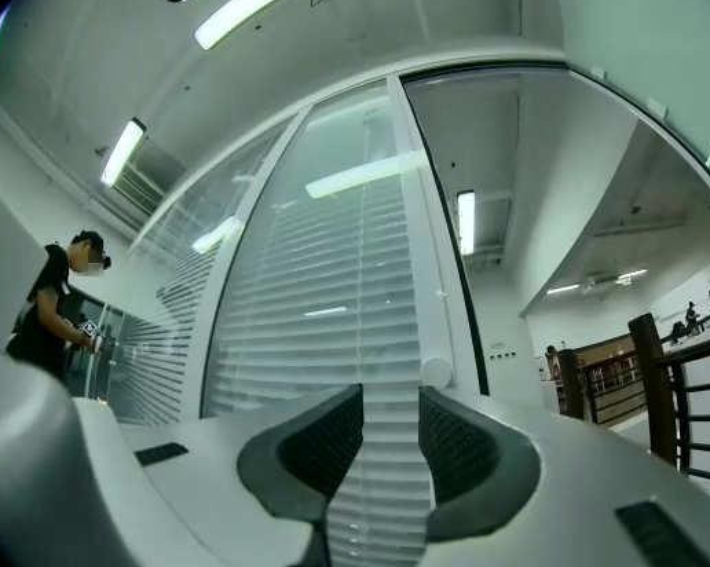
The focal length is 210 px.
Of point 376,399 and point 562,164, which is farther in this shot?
point 562,164

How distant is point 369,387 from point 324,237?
246mm

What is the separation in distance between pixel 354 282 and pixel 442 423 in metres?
0.223

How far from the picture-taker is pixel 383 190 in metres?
0.336

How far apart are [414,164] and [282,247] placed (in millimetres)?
281

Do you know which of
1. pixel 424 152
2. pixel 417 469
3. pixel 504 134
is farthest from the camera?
pixel 504 134

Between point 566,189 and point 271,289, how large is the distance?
7.467 ft

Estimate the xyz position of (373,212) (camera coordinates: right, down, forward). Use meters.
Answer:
(0.028, -0.115, 0.324)

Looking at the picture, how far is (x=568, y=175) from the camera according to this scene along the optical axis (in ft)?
3.481

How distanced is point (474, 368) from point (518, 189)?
299.2 centimetres

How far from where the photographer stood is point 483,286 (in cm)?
330.0

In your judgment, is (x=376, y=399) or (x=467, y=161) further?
(x=467, y=161)

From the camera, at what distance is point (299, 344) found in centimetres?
28.4

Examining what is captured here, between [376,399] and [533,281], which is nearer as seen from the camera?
[376,399]

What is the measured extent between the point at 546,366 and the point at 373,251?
150.59 inches

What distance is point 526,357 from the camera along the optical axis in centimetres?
254.2

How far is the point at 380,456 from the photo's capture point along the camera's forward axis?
18.3cm

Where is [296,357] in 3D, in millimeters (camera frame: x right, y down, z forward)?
(-82, 101, 279)

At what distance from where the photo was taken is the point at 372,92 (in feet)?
2.076

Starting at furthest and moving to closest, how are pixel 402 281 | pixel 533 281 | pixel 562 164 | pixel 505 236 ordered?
pixel 505 236, pixel 533 281, pixel 562 164, pixel 402 281

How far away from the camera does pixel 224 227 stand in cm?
57.2

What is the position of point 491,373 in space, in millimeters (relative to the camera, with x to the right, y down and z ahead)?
(2176, 1492, 2747)

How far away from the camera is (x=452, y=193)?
2420 mm
